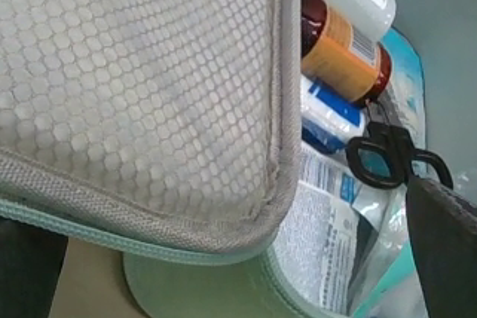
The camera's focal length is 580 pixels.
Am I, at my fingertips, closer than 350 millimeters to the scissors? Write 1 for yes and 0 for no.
1

